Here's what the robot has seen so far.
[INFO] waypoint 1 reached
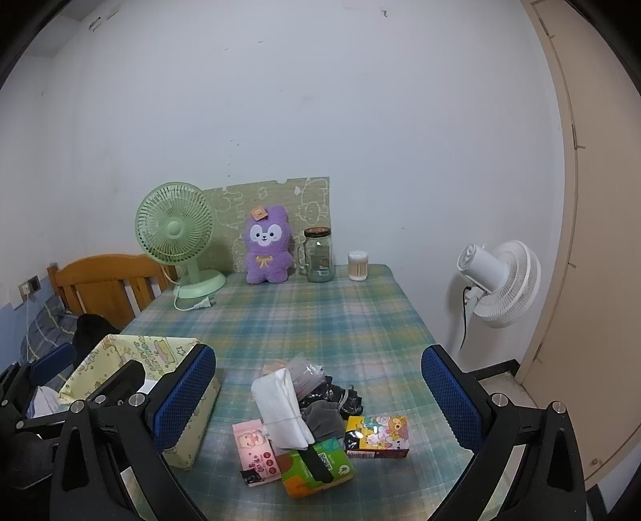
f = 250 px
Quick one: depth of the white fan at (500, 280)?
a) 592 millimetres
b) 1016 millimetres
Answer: a
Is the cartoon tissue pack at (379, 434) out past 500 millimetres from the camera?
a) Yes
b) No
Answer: b
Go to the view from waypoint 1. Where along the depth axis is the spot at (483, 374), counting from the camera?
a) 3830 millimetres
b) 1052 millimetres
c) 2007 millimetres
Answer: b
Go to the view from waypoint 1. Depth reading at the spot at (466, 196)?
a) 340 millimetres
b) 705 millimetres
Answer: b
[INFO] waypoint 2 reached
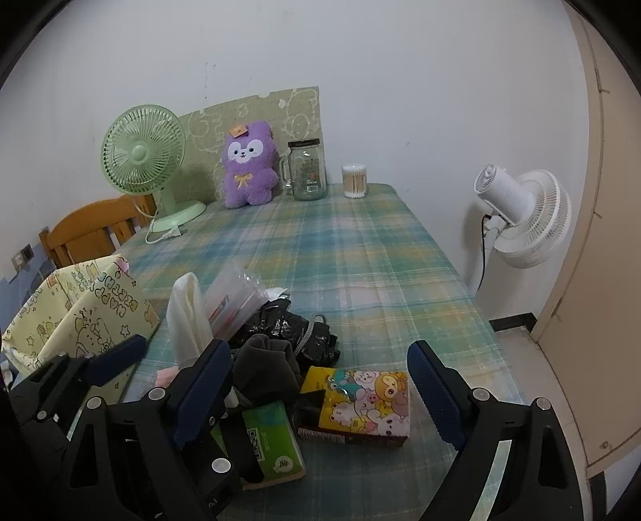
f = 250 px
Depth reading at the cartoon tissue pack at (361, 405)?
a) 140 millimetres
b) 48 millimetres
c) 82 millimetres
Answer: a
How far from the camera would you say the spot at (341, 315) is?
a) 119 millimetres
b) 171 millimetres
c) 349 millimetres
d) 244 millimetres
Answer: d
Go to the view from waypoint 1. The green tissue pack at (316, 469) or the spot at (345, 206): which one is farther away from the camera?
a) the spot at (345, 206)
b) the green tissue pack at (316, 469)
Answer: a
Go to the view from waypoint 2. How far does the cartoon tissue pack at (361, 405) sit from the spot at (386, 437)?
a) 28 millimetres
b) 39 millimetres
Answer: a
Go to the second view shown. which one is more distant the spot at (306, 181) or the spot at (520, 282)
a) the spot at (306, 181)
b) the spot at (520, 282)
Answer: b
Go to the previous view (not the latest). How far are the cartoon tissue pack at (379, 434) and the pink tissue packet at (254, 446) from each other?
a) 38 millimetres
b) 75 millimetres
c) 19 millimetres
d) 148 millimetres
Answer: d
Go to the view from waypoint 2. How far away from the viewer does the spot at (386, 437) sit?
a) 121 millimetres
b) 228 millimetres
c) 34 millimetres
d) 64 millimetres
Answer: a
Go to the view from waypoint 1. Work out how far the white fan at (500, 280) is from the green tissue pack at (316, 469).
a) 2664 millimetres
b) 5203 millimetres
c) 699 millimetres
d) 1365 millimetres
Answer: c
